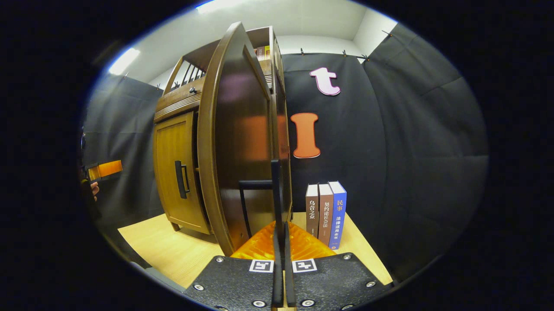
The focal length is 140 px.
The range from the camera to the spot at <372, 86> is 736 mm.
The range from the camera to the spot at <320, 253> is 70 mm.
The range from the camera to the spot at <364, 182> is 789 mm.
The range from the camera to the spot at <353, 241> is 412 mm.
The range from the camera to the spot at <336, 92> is 794 mm.
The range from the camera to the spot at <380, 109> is 735 mm.
